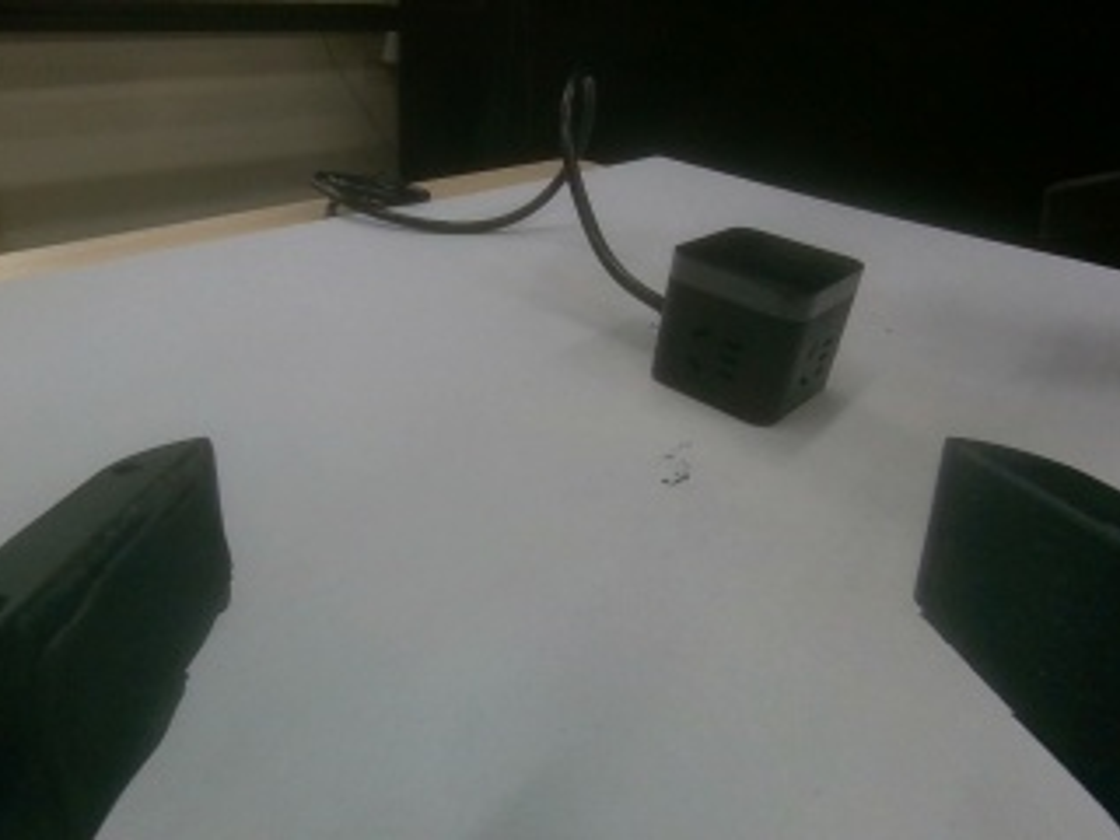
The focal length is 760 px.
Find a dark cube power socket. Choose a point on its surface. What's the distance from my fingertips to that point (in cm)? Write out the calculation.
Where the fingertips would meet: pixel (558, 470), depth ≈ 11.4 cm
Dark cube power socket: pixel (757, 302), depth ≈ 27.9 cm
Ahead = object depth − fingertip depth = 27.9 − 11.4 = 16.5 cm
Right of the fingertips ≈ 8.7 cm
Down from the fingertips ≈ -5.1 cm
Distance = √(ahead² + right² + down²) = √(16.5² + 8.7² + (-5.1)²) = 19.3 cm
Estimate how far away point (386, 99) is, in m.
1.61
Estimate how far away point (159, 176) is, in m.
1.38
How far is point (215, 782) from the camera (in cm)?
16.0
